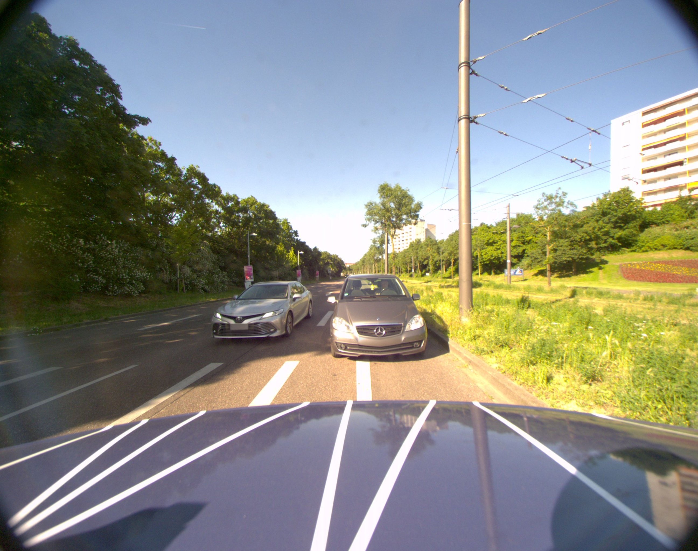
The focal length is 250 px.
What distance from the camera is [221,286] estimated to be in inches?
893

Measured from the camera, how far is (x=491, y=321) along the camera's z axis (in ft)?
20.4

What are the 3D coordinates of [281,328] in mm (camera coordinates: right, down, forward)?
(-1679, 1212, 5948)

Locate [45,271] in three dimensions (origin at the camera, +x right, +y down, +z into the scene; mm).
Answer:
(-14713, -345, 11841)

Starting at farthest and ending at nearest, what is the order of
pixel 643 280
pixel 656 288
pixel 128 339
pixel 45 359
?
pixel 643 280
pixel 656 288
pixel 128 339
pixel 45 359

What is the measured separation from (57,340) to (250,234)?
21.7m

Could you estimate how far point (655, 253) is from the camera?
3308 centimetres

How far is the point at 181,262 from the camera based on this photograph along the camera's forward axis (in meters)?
18.6

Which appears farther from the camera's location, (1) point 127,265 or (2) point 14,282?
(1) point 127,265

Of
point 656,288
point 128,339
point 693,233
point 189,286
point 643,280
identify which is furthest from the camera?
point 693,233

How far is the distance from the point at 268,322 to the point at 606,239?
51.5 m

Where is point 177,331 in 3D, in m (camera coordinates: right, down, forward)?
(-5.71, 1.77, 8.09)

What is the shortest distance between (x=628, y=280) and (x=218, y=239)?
1866 inches

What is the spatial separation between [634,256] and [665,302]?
3451cm

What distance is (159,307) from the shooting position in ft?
44.7

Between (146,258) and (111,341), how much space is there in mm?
12902

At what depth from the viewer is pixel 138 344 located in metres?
6.70

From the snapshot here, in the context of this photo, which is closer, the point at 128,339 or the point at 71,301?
the point at 128,339

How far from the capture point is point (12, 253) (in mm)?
10961

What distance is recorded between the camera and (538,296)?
15198 mm

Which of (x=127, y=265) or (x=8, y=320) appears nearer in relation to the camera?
(x=8, y=320)

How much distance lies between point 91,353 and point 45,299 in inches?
368

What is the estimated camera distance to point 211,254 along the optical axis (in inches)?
1038
